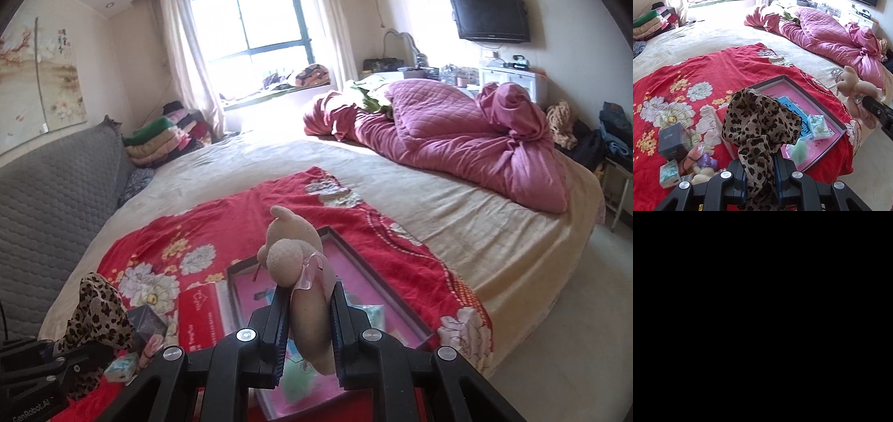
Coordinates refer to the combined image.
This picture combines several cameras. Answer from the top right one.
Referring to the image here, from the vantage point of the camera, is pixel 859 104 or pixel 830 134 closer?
pixel 859 104

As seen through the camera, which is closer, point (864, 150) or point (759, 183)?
point (759, 183)

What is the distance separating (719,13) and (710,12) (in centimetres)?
21.0

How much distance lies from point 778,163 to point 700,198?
58 mm

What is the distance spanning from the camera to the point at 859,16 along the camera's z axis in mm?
1278

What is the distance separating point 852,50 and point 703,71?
2.868 feet

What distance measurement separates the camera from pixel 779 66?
573 mm

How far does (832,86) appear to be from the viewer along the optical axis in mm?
543

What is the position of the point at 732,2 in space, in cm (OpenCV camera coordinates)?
(-64.7, -222.7, 227.4)

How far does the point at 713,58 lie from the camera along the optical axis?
0.649 meters

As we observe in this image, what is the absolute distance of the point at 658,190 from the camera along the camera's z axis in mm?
222

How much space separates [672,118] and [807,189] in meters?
0.461

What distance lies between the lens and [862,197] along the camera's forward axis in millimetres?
589

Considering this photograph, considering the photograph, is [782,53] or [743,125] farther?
[782,53]

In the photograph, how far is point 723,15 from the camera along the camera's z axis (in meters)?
2.361

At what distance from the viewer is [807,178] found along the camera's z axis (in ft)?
0.238

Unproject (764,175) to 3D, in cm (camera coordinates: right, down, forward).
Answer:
(0.1, 4.6, 8.3)
